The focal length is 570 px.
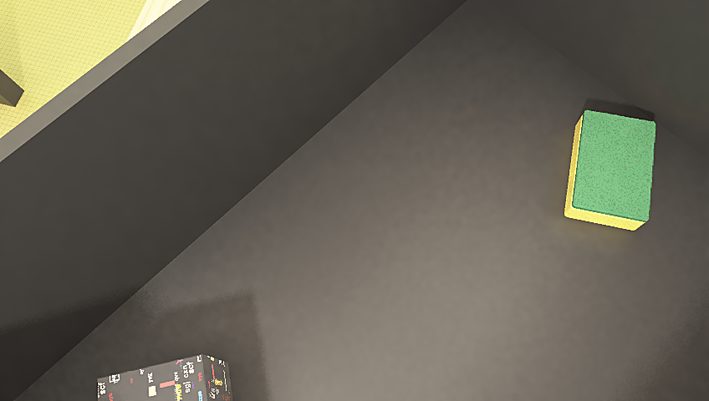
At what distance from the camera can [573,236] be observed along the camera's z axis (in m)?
0.47

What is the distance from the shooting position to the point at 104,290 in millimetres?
440

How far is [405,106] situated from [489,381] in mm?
250

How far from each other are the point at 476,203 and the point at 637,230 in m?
0.13

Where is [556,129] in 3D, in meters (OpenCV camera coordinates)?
(0.181, -0.063, 0.510)

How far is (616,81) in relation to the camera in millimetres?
508

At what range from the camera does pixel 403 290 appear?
0.47 metres

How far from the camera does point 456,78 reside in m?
0.54

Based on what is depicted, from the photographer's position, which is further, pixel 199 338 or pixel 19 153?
pixel 199 338

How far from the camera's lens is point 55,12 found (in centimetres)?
158.3

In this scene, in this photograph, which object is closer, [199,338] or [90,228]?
[90,228]

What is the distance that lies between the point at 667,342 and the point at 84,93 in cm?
44.0

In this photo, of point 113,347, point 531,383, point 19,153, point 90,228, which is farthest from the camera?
point 113,347

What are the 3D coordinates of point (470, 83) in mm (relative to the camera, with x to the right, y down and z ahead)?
(108, -109, 533)

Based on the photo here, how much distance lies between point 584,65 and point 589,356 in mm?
261

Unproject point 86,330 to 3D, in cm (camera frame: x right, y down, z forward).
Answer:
(-21.7, 10.6, 46.3)

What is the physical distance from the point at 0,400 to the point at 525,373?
1.329 ft

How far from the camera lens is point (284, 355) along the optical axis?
1.491 feet

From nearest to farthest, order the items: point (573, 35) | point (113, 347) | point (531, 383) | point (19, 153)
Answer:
point (19, 153) < point (531, 383) < point (113, 347) < point (573, 35)

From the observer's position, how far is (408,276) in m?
0.47

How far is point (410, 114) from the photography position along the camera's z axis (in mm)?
525

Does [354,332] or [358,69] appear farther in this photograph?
[358,69]

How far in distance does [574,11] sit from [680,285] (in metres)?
0.24
